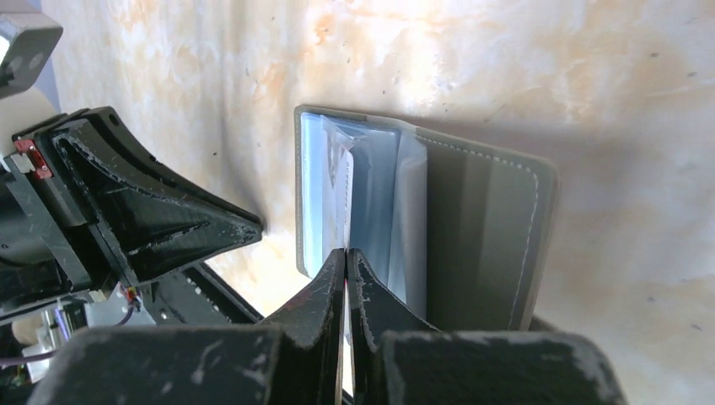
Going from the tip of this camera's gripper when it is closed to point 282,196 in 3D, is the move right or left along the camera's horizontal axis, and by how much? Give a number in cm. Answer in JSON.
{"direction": "left", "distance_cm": 4.4}

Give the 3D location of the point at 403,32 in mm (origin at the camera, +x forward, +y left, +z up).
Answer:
(154, -19, 73)

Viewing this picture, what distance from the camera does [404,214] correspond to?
14.0cm

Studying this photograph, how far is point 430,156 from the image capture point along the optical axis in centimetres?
15.0

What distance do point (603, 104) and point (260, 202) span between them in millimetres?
202

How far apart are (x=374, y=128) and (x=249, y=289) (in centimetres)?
20.0

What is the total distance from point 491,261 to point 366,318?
8.0 centimetres

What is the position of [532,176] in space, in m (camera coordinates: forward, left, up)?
(0.125, -0.060, 0.010)

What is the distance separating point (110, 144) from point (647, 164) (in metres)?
0.256

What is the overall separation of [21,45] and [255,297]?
8.02 inches

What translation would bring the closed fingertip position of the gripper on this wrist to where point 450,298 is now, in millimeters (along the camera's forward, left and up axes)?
(11, -45, -20)

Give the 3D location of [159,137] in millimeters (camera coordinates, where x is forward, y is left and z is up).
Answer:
(343, 188, 64)

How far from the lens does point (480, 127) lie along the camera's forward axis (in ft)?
0.463

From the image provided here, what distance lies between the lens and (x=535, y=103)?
0.126 m

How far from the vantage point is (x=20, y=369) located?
3.696 feet

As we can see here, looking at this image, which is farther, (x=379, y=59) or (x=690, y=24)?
(x=379, y=59)

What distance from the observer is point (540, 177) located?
0.123 m

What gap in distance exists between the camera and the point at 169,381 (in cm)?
3.0

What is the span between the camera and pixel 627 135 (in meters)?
0.111

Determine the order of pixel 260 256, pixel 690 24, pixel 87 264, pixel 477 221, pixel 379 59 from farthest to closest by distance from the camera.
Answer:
pixel 260 256, pixel 87 264, pixel 379 59, pixel 477 221, pixel 690 24

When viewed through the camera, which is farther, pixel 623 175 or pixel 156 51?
pixel 156 51

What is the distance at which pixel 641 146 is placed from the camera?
0.359 feet

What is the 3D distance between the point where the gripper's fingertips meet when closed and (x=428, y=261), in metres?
0.039

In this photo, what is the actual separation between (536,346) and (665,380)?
0.129 m

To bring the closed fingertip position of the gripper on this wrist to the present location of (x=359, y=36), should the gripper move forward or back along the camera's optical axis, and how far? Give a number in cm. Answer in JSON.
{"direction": "forward", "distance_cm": 2.0}

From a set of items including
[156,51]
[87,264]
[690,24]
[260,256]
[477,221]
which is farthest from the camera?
[156,51]

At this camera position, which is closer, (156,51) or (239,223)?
(239,223)
